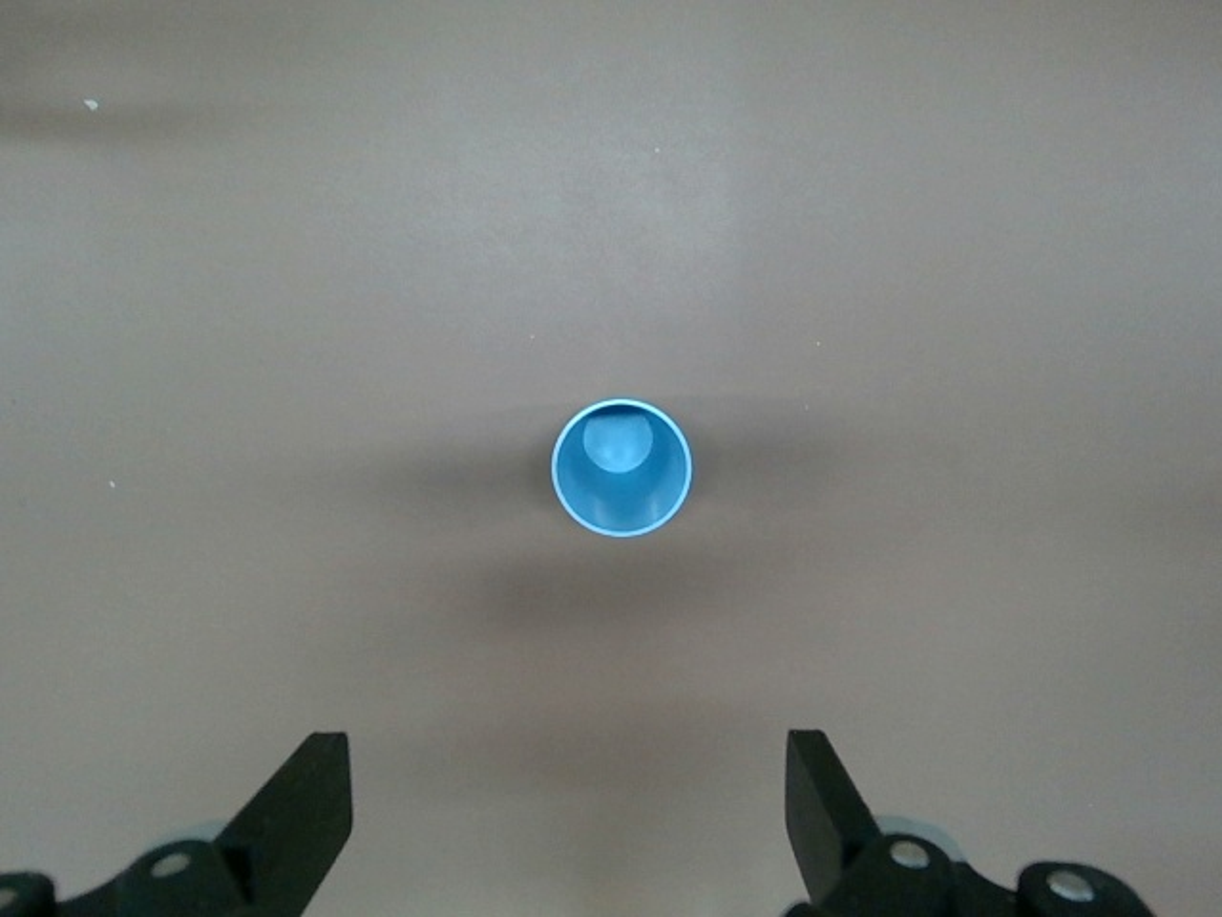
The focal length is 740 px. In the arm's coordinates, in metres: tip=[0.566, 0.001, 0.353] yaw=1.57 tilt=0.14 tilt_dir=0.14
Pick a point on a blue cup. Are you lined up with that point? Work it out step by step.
Blue cup: at (621, 457)
Spot straight below the gripper: (591, 438)
Error right in the picture: about 0.021 m
Error up in the picture: about -0.014 m
Picture right, in the arm's axes = (cos(yaw), sin(yaw)) = (cos(1.57), sin(1.57)) = (0.001, 1.000)
Picture up, in the arm's axes = (-sin(yaw), cos(yaw)) = (-1.000, 0.001)
Move = error right * picture right + error up * picture up = 0.021 * (0.001, 1.000) + (-0.014) * (-1.000, 0.001) = (0.014, 0.021) m
New position = tip + move = (0.566, 0.001) + (0.014, 0.021) = (0.580, 0.022) m
Length of the move = sqrt(0.014^2 + 0.021^2) = 0.025 m
Lined up (within 0.02 m)? 0.025 >= 0.02, so no
